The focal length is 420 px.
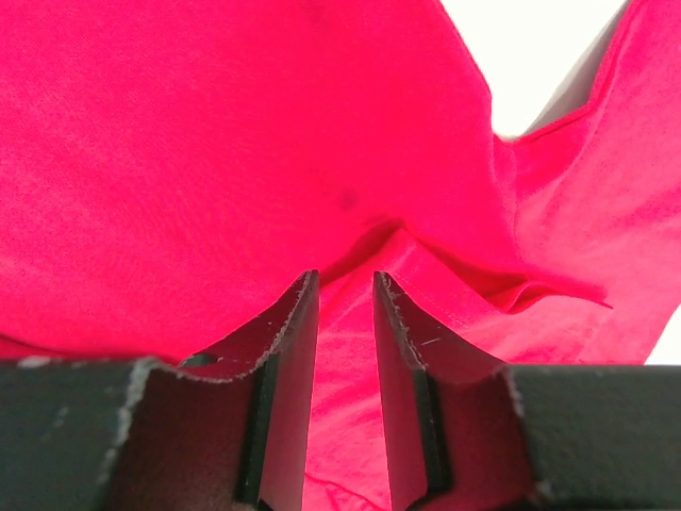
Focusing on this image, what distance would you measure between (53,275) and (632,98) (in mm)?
247

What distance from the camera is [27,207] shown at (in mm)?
135

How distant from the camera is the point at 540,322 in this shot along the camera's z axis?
23.2 cm

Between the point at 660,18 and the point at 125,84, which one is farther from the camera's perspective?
the point at 660,18

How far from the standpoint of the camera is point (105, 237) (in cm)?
14.6

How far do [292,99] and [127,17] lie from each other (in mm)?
53

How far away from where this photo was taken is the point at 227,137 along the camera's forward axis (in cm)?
14.3

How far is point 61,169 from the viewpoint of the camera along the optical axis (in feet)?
0.435

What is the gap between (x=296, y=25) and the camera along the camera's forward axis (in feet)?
0.438

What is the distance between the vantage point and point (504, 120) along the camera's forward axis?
6.80 inches

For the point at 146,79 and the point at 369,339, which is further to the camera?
the point at 369,339

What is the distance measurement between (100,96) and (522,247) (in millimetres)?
190

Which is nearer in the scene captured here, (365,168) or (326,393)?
(365,168)

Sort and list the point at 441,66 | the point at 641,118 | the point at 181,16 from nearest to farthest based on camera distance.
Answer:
the point at 181,16 < the point at 441,66 < the point at 641,118

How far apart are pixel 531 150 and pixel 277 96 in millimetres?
110

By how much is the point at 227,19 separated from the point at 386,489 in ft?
0.911

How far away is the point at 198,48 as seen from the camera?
12.8 centimetres

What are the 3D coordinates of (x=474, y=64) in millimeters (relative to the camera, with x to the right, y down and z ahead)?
(48, -73, 155)

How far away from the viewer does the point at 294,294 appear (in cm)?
12.6

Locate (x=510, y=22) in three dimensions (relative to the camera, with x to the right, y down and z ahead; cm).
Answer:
(6.2, -8.9, 15.5)

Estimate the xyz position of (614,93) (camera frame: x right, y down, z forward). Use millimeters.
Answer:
(116, -71, 178)

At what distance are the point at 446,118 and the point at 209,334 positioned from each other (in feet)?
0.434

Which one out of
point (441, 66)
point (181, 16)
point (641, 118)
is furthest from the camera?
point (641, 118)
